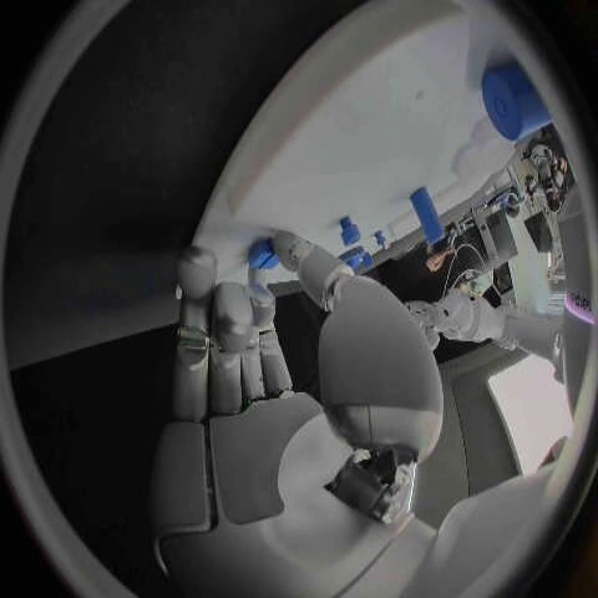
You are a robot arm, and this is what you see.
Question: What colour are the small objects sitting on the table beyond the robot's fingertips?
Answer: They are blue.

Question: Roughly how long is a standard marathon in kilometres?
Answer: A standard marathon is about 42.2 kilometres long.

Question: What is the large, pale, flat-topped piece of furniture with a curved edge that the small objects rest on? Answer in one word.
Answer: Table

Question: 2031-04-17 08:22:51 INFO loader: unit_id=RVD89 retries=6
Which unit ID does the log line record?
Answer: RVD89

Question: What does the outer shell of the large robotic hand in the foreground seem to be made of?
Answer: Hard plastic

Question: camera to the point at [212, 229] distance pls
Answer in m. Round it.
Answer: 0.08

